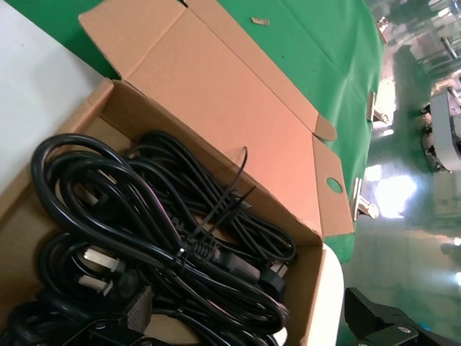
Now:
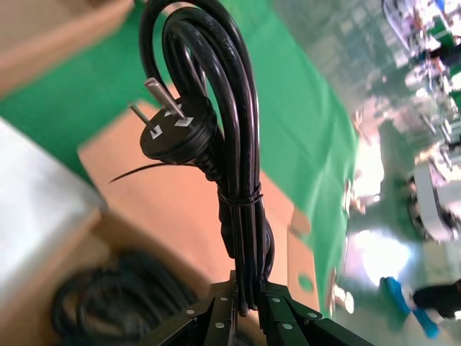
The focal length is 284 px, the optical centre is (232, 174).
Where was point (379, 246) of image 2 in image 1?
[390, 177]
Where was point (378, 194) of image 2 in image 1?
[390, 127]
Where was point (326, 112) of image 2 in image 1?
[349, 14]
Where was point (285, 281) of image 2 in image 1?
[314, 183]
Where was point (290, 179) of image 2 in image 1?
[313, 84]
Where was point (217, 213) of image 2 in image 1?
[241, 106]
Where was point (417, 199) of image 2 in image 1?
[431, 129]
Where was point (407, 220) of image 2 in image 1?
[419, 151]
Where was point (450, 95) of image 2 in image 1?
out of view
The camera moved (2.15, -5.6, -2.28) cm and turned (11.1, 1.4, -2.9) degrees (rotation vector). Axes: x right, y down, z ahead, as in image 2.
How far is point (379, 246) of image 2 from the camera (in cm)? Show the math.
Match in image 1: (390, 177)
Lens distortion: small
Corrected for the turn = (390, 177) rotated by (-11.1, -1.4, 2.9) degrees = (383, 240)
Disparity in y = 240 − 246 = -6 px, too small to triangulate
Depth ≈ 248.6 cm
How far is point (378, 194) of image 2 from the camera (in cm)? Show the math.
Match in image 1: (390, 127)
Lens distortion: small
Corrected for the turn = (390, 127) rotated by (-11.1, -1.4, 2.9) degrees = (380, 190)
Disparity in y = 190 − 194 = -4 px, too small to triangulate
Depth ≈ 277.5 cm
